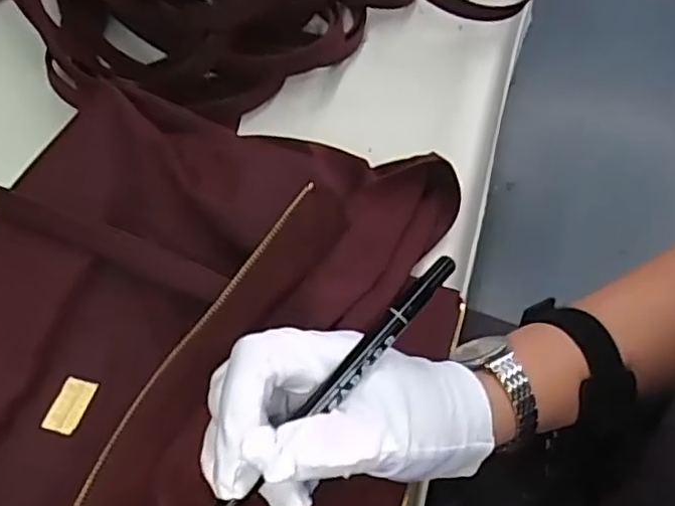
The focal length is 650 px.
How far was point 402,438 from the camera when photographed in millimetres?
238

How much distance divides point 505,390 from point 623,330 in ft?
0.31

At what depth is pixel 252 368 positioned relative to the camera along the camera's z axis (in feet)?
0.81

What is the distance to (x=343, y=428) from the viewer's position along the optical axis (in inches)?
9.26

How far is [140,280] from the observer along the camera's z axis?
0.36 metres

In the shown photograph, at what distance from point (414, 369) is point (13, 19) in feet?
1.50

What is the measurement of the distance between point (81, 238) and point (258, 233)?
0.295ft

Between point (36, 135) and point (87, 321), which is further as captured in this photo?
point (36, 135)

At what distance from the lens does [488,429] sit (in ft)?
0.93

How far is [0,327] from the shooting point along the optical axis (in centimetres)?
35.0

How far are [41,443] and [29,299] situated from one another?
0.241ft

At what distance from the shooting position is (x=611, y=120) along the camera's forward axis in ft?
5.58

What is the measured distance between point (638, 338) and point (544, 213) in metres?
1.53

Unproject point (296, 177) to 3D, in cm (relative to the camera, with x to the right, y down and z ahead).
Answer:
(-2.2, -4.3, 37.9)

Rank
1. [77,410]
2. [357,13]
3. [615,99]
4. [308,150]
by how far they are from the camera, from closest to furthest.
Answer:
[77,410]
[308,150]
[357,13]
[615,99]

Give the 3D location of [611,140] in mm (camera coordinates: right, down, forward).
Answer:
(754, -310, 1728)

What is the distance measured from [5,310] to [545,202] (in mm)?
1623

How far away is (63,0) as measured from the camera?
0.56 metres

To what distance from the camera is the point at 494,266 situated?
5.901 ft

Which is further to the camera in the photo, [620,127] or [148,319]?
[620,127]

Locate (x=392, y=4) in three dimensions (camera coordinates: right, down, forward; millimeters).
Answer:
(44, -192, 509)

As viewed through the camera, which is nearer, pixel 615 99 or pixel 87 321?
pixel 87 321

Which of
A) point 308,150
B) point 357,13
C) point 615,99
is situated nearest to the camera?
point 308,150
